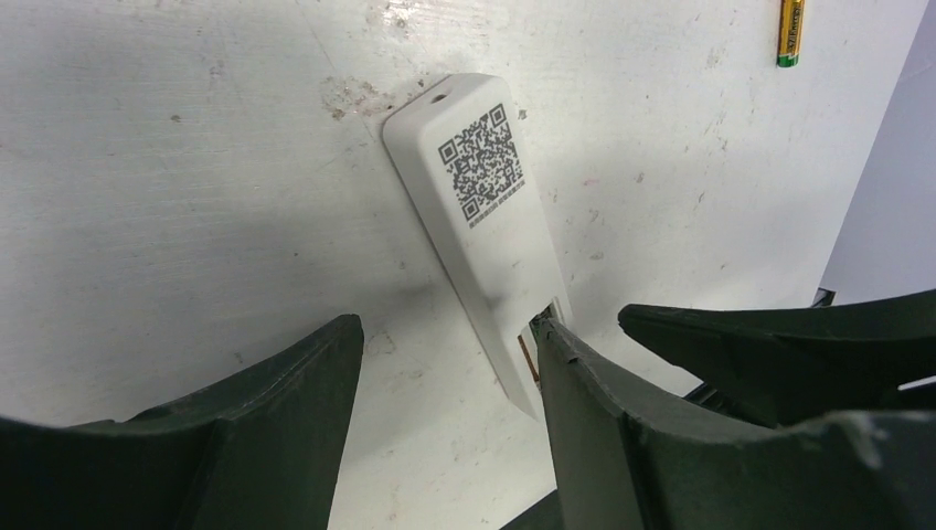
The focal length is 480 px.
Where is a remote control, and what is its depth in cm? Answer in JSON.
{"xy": [486, 221], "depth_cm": 14.8}
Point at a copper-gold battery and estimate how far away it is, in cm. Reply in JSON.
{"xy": [790, 31], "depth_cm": 28.0}
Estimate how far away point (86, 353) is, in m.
0.109
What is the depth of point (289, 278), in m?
0.135
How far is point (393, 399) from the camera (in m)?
0.178
